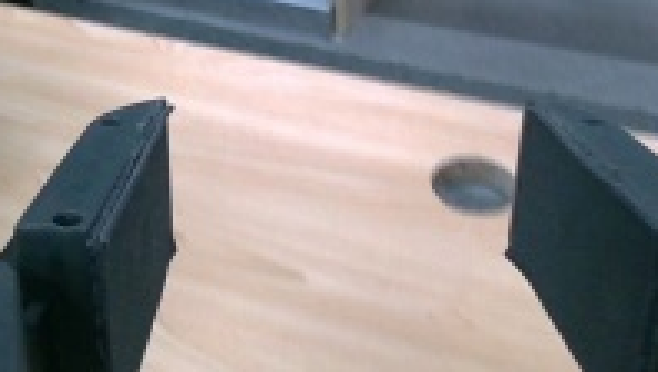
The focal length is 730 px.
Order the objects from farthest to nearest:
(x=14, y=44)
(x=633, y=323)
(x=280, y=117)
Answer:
(x=14, y=44) > (x=280, y=117) > (x=633, y=323)

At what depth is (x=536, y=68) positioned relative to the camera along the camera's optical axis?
1.59 meters

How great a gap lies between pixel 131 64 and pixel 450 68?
45.55 inches

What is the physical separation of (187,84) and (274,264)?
0.19 m

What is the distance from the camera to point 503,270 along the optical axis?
37.6cm

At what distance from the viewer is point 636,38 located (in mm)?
1674

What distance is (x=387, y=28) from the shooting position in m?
1.74

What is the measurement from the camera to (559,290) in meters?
0.10

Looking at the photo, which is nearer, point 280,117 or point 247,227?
point 247,227

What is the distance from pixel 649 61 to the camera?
1603 millimetres

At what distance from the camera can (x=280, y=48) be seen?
168.2 centimetres

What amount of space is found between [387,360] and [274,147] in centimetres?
16.7

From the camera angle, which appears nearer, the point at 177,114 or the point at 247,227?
the point at 247,227

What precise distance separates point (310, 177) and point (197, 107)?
4.20 inches

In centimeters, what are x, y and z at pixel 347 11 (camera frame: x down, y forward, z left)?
(-42.0, 170.7, -4.3)

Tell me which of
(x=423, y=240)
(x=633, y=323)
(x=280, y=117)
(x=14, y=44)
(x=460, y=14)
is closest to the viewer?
(x=633, y=323)

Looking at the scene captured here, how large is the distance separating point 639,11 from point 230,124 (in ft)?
5.20

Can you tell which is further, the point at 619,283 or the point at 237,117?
the point at 237,117

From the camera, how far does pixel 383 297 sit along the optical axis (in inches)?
14.28

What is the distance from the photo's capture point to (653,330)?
0.08 meters

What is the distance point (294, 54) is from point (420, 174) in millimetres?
1266

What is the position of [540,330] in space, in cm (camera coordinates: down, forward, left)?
(6.5, 34.8, -9.7)

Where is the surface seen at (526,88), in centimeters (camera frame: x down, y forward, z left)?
(-20.9, 153.4, -41.4)
